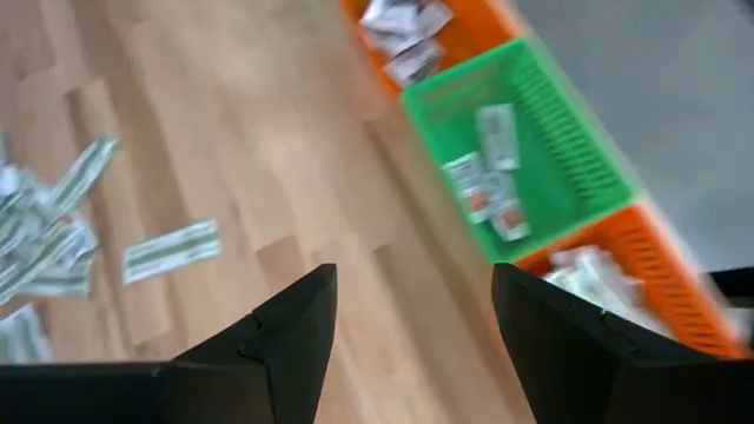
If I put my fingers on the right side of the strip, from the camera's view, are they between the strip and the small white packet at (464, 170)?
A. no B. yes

B

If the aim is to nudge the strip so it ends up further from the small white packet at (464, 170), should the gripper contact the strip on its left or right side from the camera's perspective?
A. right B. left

A

